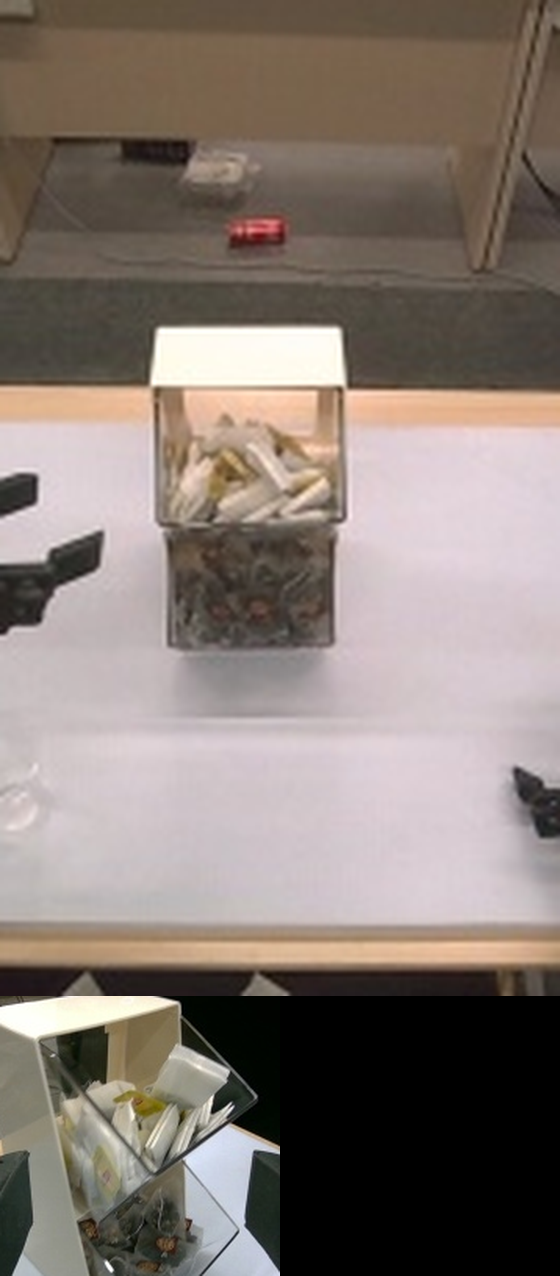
Q1. Which is closer: point x=15, y=1057, point x=215, y=1211?
A1. Point x=15, y=1057.

Q2. Which is closer: point x=64, y=1103, point x=160, y=1275?
A2. Point x=64, y=1103.

Q3. Which is closer: point x=181, y=1085, point x=150, y=1272?
A3. Point x=181, y=1085.

